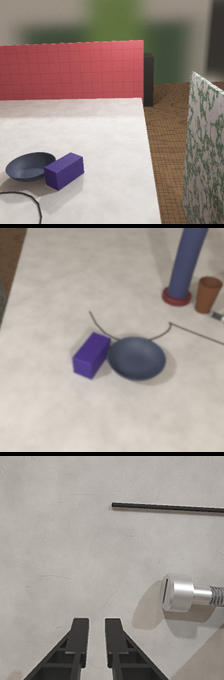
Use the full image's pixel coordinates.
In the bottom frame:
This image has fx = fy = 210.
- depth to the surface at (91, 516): 21.3 centimetres
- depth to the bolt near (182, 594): 19.1 centimetres
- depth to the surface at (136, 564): 22.3 centimetres
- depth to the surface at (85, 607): 22.8 centimetres
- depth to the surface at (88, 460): 20.5 centimetres
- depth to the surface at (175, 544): 22.2 centimetres
